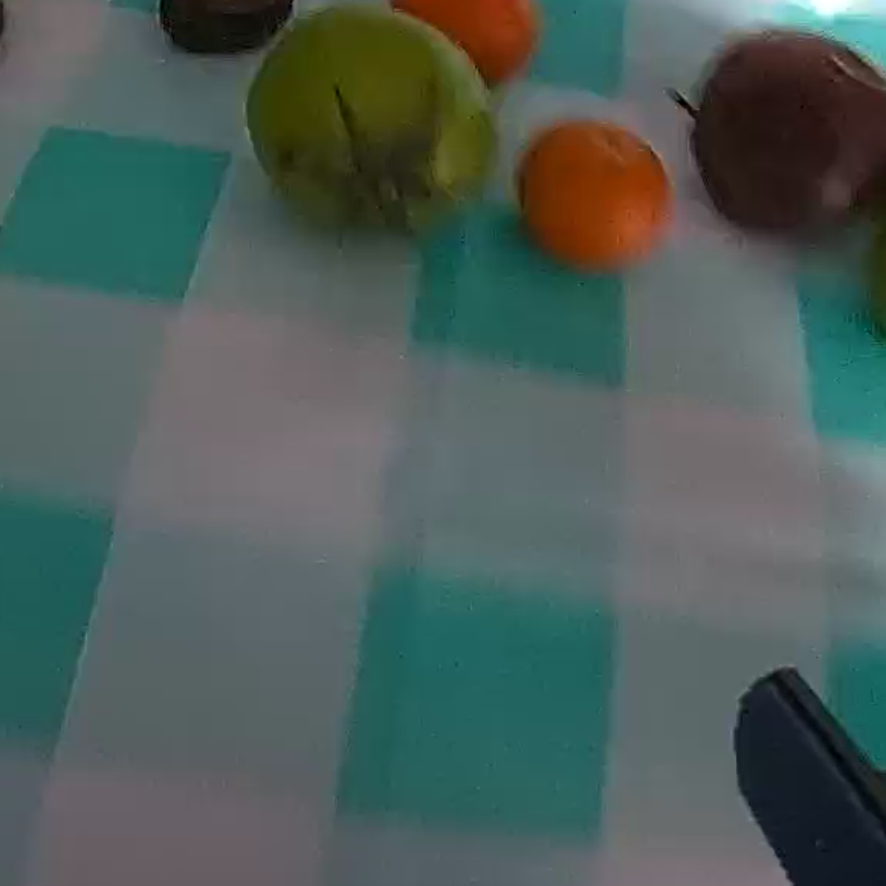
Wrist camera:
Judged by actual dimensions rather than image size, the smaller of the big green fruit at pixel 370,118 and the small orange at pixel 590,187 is the small orange.
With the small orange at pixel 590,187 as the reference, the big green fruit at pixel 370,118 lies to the left in the picture.
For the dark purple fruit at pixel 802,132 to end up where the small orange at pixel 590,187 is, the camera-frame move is 6 cm to the left, 2 cm down and 0 cm forward.
